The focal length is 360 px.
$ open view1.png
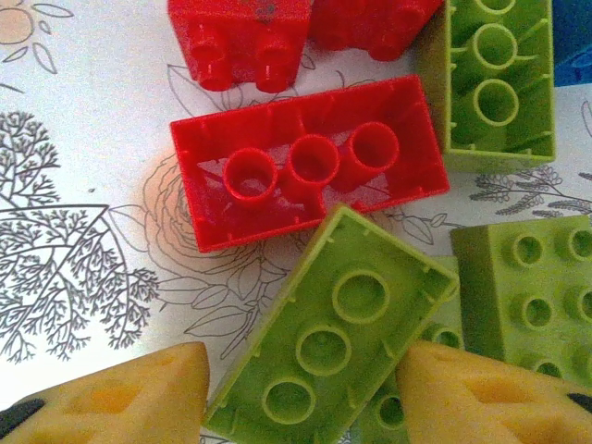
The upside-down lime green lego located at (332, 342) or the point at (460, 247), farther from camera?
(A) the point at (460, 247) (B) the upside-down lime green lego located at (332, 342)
A

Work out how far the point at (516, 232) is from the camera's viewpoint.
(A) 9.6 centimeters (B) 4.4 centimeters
A

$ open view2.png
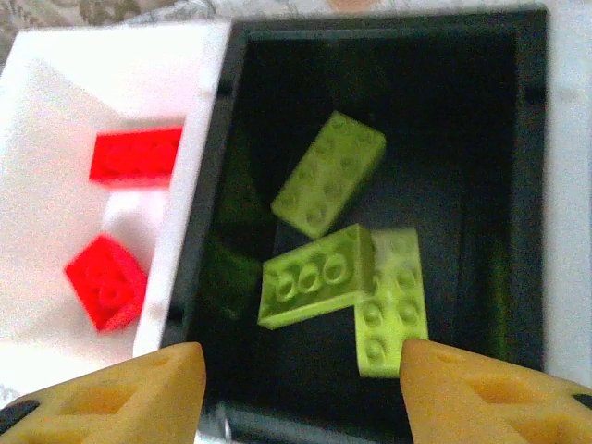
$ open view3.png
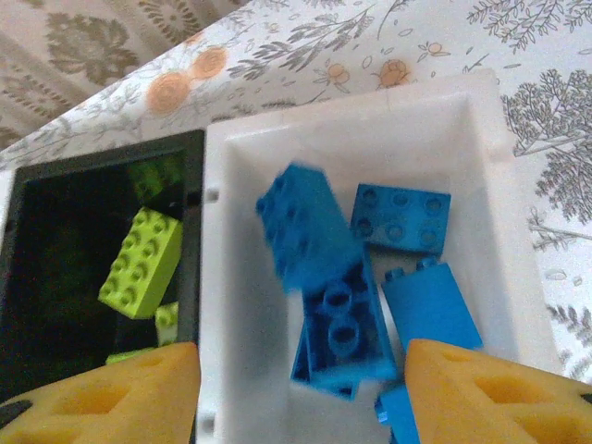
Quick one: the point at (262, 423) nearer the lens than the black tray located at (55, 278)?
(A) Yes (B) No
A

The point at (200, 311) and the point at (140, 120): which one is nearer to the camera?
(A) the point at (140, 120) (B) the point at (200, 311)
B

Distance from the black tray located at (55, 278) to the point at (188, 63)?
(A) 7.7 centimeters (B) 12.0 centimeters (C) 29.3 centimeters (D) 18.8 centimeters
D

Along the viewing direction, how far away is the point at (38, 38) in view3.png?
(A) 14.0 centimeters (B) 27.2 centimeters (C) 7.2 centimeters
B

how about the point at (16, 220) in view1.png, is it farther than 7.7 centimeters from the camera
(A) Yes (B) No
A

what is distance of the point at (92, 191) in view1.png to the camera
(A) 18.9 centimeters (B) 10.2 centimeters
B

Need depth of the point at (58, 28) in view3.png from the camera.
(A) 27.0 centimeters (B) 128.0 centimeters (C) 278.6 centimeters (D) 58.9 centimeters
A

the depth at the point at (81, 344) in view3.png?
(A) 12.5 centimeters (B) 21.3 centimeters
B

